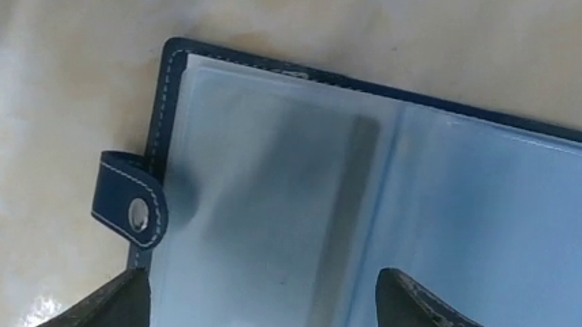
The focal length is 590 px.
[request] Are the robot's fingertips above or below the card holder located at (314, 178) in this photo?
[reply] below
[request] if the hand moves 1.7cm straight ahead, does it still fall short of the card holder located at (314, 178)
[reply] yes
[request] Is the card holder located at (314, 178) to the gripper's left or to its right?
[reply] right
